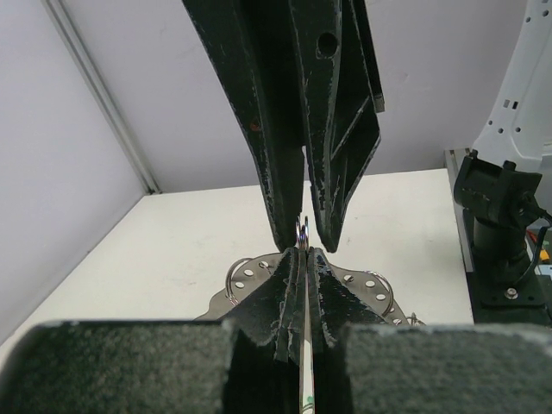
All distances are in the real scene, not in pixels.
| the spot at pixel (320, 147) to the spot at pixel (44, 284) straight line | 733 mm. |
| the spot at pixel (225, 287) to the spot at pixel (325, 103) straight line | 474 mm. |
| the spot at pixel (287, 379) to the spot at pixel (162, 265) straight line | 671 mm. |
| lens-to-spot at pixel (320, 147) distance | 157 mm. |
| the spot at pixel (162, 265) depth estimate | 691 mm. |
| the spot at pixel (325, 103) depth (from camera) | 155 mm. |
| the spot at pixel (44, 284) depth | 719 mm. |
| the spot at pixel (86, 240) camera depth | 812 mm. |
